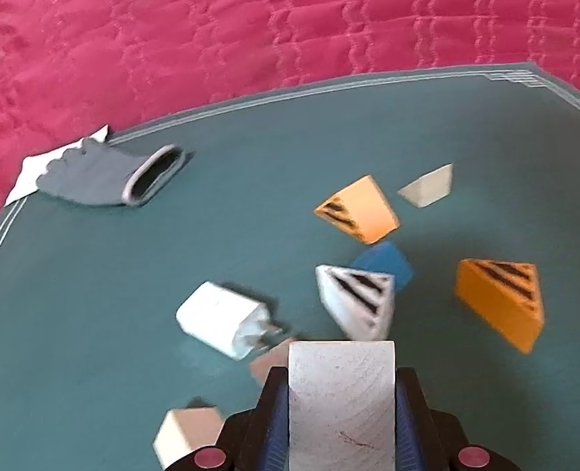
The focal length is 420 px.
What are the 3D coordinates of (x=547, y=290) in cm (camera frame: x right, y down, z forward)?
(15.4, 3.1, 21.3)

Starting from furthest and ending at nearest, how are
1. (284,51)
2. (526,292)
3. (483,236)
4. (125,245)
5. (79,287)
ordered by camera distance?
(284,51) > (125,245) > (79,287) > (483,236) > (526,292)

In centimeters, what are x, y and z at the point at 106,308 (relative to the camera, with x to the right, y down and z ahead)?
(-13.0, 4.8, 26.9)

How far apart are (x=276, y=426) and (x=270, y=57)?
1.694ft

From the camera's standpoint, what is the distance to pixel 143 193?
36.9cm

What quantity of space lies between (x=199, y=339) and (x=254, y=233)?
96 mm

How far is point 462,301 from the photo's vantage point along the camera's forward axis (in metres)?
0.221

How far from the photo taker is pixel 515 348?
18.9cm

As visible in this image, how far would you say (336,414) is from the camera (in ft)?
0.343

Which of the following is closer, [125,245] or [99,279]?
[99,279]

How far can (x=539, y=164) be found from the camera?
0.319 meters

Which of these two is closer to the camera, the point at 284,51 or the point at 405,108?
the point at 405,108

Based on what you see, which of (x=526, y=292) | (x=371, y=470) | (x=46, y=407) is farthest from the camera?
(x=46, y=407)

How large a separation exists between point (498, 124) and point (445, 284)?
0.244 m

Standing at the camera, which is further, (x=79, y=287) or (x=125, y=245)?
(x=125, y=245)

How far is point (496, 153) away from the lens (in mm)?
339

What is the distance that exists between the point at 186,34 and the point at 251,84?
0.377 feet

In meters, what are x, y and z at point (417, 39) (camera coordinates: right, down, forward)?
(0.171, -0.284, 0.527)

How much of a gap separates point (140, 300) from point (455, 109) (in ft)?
1.219

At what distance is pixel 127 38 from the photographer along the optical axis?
47.4 cm

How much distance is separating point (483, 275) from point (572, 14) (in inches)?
24.16

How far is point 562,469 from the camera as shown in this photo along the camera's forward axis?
133 mm

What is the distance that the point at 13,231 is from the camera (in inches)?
15.38
